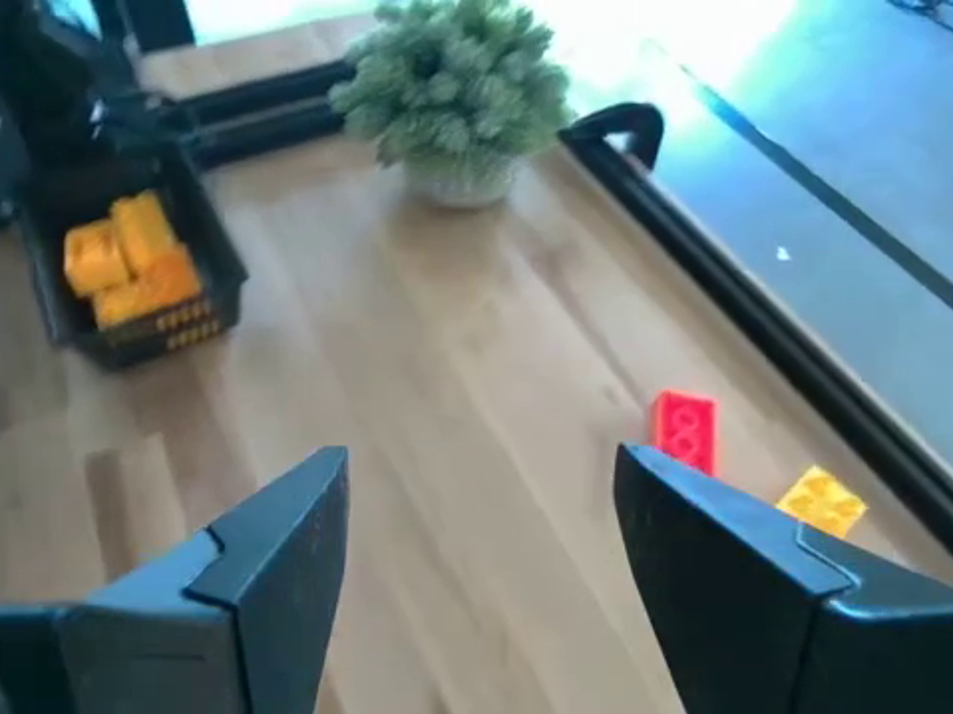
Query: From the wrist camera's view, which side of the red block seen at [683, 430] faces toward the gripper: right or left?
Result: left
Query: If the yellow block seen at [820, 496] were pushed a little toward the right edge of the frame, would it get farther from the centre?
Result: yes
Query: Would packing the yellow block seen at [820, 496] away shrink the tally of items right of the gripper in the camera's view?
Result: yes
